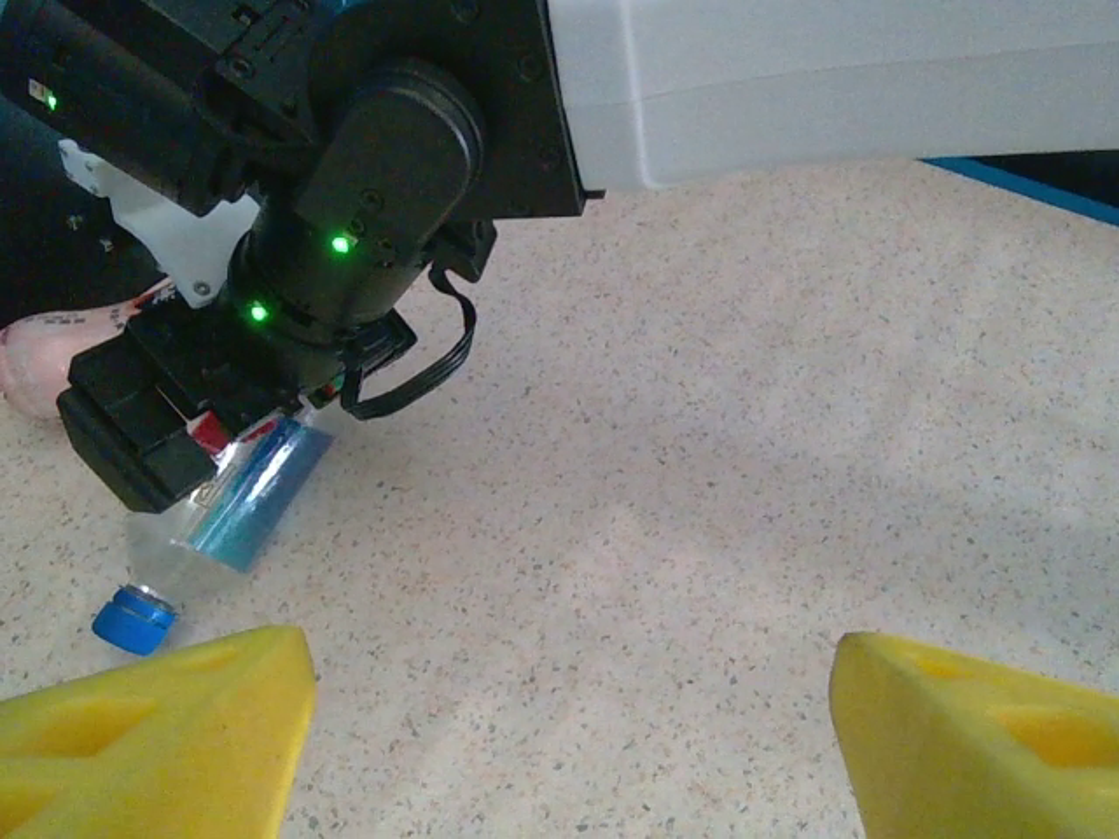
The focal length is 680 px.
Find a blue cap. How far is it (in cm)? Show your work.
Pixel: (133, 621)
Opposite edges: (105, 606), (164, 637)
Span in pixels = sqrt((164 - 105)**2 + (637 - 606)**2) = 67 px
Actual span ~ 2.9 cm
Distance = focal length * actual span / span in pixels = 680 * 2.9 / 67 = 29.4 cm
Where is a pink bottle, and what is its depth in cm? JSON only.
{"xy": [41, 345], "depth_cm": 37.8}
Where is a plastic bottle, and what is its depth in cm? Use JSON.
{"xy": [196, 549], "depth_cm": 36.5}
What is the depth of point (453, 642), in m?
0.34
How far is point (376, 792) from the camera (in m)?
0.30
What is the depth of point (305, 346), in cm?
25.8
